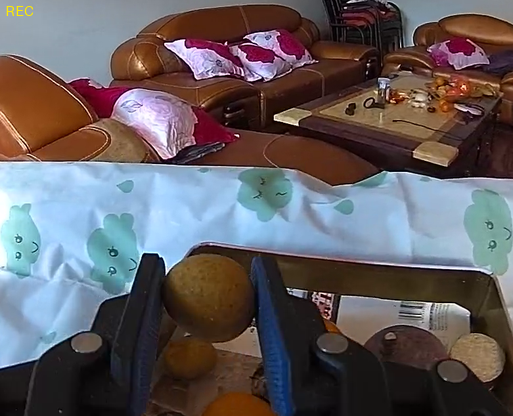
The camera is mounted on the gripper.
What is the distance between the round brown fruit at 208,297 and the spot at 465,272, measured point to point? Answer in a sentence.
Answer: The real-world distance between the round brown fruit at 208,297 and the spot at 465,272 is approximately 19.0 cm.
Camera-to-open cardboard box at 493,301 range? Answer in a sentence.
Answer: From the lens, the open cardboard box at 493,301 is about 21.5 cm away.
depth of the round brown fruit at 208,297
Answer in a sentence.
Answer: The range from the camera to the round brown fruit at 208,297 is 11.0 cm.
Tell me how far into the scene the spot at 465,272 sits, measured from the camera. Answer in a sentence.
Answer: The spot at 465,272 is at a depth of 23.0 cm.
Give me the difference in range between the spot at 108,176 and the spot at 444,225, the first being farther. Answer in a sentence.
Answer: In this image, the spot at 108,176 is behind the spot at 444,225 by roughly 5.1 cm.
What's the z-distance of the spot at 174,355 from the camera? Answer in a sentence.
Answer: In this image, the depth of the spot at 174,355 is roughly 21.2 cm.
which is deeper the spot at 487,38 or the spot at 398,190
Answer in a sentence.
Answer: Of the spot at 487,38 and the spot at 398,190, the one sitting further away is the spot at 487,38.
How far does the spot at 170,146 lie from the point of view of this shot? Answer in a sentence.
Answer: The spot at 170,146 is at a depth of 130.3 cm.
